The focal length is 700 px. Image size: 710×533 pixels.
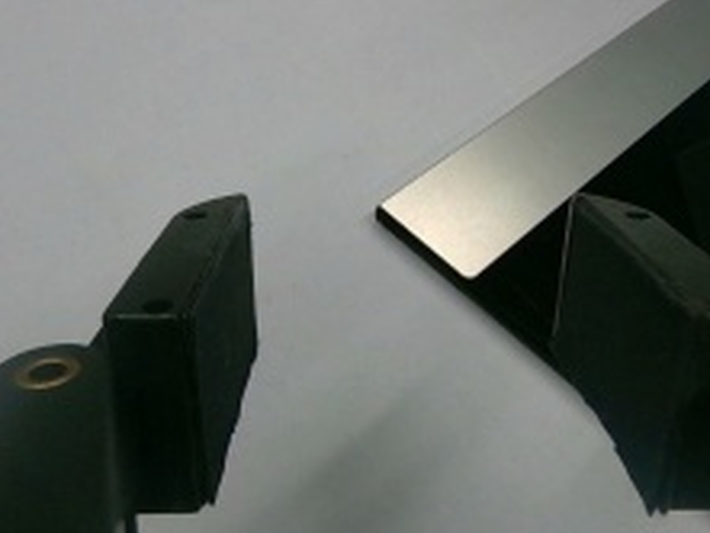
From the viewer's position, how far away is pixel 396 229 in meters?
0.165

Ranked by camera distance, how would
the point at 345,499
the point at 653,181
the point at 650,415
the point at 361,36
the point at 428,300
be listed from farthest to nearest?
the point at 361,36 → the point at 653,181 → the point at 428,300 → the point at 345,499 → the point at 650,415

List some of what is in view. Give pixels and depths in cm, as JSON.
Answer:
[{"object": "plate", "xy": [583, 123], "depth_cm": 19.0}]

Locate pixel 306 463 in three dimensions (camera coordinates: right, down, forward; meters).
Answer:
(-0.009, 0.038, 0.133)

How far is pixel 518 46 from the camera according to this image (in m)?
0.209

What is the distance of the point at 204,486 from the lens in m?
0.081

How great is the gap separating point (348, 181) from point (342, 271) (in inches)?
1.07

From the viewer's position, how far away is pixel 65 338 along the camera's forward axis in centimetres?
14.6

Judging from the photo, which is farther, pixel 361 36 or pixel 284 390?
pixel 361 36

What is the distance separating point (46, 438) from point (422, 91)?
15.3 centimetres

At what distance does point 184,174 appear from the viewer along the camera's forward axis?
0.173m

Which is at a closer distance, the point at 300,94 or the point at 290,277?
the point at 290,277

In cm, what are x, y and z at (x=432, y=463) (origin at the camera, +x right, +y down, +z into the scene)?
(1.5, 3.8, 13.5)

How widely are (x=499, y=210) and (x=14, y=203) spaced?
115 mm

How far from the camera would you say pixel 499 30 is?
0.213m

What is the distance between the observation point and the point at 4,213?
0.163 meters

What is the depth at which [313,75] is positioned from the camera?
197 mm

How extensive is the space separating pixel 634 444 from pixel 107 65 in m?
0.168
